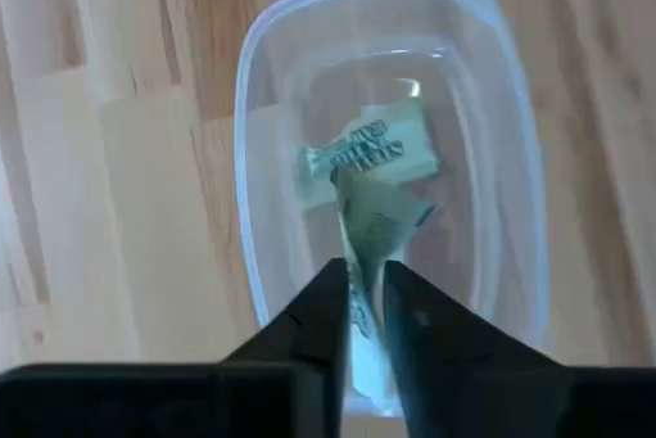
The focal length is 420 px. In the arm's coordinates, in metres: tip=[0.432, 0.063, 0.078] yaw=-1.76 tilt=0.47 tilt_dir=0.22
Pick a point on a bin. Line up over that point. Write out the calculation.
Bin: at (503, 168)
Spot straight below the gripper: (391, 266)
Offset right in the picture ≈ 0.049 m
Offset up in the picture ≈ 0.042 m
Picture right, in the arm's axes = (cos(yaw), sin(yaw)) = (cos(-1.76), sin(-1.76)) = (-0.188, -0.982)
Picture up, in the arm's axes = (-sin(yaw), cos(yaw)) = (0.982, -0.188)
Move = offset right * picture right + offset up * picture up = 0.049 * (-0.188, -0.982) + 0.042 * (0.982, -0.188) = (0.032, -0.056) m
Goal = tip + move = (0.432, 0.063) + (0.032, -0.056) = (0.464, 0.007) m
Distance to move = sqrt(0.032^2 + (-0.056)^2) = 0.064 m
Lined up already (within 0.02 m)? 0.064 >= 0.02, so no
